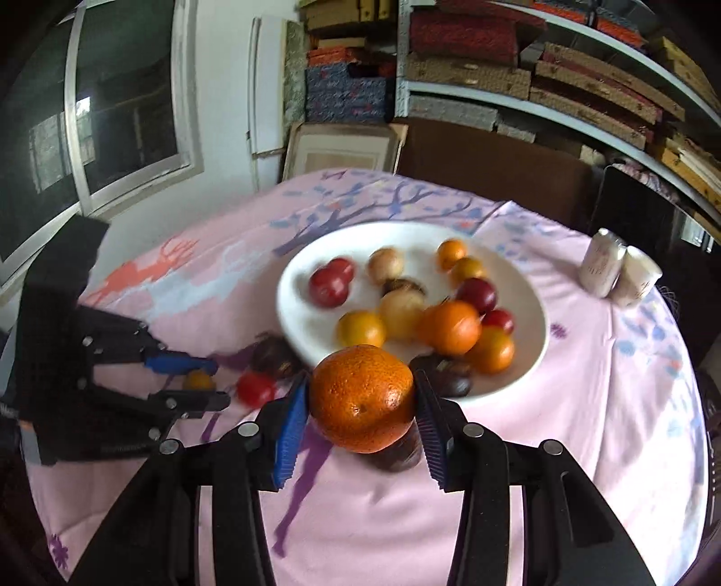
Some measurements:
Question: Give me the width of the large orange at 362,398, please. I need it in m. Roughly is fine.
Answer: 0.04 m

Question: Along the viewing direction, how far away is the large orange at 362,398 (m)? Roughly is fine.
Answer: 0.10 m

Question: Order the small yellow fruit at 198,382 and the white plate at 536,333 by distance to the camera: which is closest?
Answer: the small yellow fruit

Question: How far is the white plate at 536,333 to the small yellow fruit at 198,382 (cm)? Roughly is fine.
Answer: 28 cm

